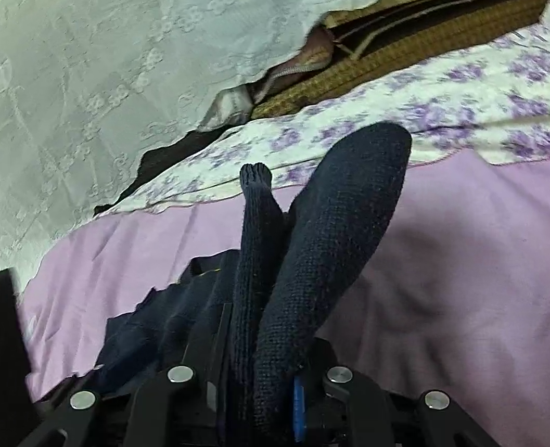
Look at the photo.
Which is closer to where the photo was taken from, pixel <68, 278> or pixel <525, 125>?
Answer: pixel <525, 125>
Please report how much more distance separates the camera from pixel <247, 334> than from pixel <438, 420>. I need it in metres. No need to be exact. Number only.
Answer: 0.04
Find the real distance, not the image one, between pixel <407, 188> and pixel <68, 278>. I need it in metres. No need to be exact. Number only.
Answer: 0.58
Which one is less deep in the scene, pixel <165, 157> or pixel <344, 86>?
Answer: pixel <344, 86>
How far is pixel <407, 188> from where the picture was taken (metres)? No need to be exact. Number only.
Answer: 0.25
